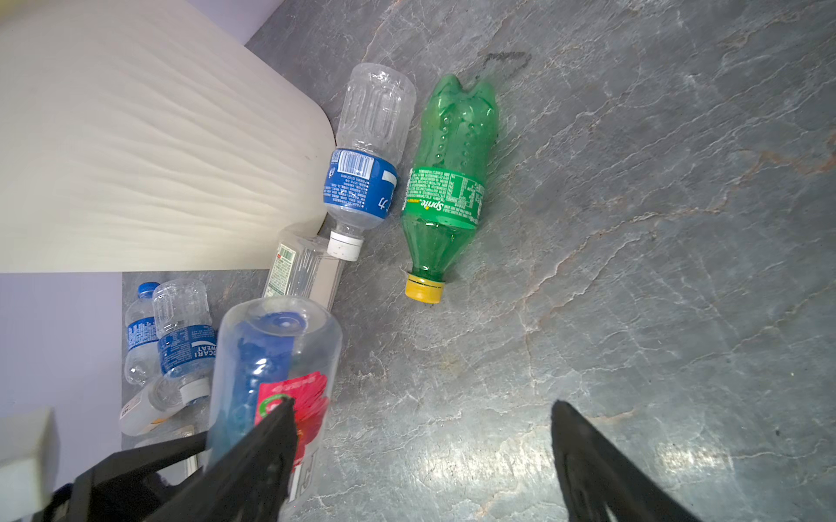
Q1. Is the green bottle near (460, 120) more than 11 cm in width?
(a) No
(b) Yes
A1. (a)

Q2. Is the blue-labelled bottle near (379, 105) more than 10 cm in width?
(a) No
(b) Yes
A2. (a)

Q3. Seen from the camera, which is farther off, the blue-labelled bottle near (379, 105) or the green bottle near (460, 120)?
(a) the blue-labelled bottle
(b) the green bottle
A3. (a)

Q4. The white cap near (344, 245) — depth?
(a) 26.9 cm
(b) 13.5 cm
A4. (a)

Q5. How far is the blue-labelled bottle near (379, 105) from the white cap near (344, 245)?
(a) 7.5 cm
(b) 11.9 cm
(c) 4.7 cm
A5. (b)

